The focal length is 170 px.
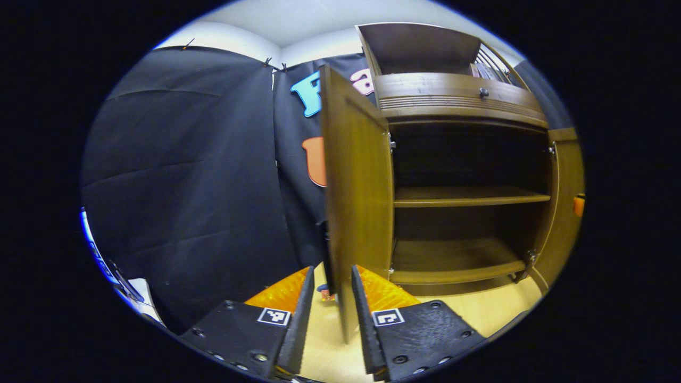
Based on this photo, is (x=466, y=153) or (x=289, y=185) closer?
(x=466, y=153)

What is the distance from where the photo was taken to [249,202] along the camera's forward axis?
0.642 metres

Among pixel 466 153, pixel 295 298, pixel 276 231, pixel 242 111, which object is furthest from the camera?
pixel 276 231

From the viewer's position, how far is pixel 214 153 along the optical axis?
0.497 m

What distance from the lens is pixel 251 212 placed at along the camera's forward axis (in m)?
0.649

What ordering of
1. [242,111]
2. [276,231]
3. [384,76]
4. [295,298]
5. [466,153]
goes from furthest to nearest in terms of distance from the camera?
[276,231] → [242,111] → [466,153] → [384,76] → [295,298]

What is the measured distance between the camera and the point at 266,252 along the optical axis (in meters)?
0.701

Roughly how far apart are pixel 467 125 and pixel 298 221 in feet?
2.899

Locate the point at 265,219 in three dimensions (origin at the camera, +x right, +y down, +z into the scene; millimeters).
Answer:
(-334, 136, 706)

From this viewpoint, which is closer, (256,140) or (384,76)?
(384,76)

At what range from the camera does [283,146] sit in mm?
792

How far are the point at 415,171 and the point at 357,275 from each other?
1.753ft

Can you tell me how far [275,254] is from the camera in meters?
0.744

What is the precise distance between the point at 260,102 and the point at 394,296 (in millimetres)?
906

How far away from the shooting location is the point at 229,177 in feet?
1.837

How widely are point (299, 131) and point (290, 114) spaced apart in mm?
120

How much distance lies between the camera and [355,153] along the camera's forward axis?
176 mm

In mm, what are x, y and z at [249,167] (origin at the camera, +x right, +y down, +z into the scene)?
(-379, -122, 638)

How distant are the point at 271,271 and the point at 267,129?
0.782 m

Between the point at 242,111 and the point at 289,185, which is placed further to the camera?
the point at 289,185

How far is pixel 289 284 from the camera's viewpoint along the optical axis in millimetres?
102

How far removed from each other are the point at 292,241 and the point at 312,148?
0.593 metres

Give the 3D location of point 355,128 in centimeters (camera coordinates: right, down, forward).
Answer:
(1.7, -8.3, 17.7)
